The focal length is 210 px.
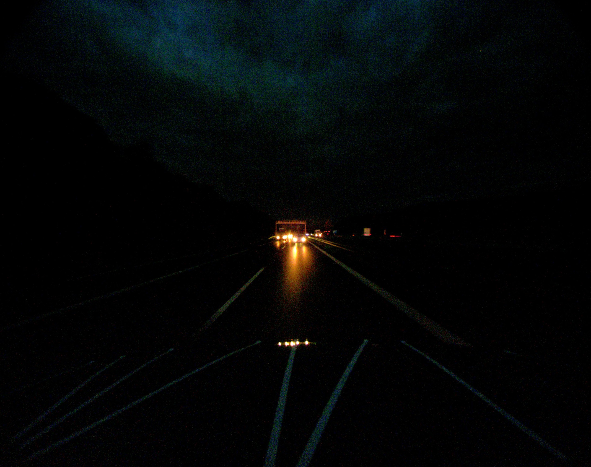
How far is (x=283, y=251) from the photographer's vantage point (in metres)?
19.4

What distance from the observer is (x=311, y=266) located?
1018 centimetres

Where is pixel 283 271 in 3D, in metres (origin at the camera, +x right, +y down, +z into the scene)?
(-0.59, 1.57, 9.18)

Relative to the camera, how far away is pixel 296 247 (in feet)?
77.3

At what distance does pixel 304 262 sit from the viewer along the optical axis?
1184 centimetres

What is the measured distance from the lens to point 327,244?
24.4 metres

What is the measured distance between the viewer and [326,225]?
905 inches

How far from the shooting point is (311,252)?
1774 centimetres

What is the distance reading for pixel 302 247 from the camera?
24635 mm

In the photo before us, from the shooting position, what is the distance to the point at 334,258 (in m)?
13.5

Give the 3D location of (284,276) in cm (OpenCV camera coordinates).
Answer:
(-47, 158, 816)

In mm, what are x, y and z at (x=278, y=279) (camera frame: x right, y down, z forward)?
(-664, 1599, 7542)

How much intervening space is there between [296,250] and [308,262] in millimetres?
7689

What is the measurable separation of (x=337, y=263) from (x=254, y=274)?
453cm
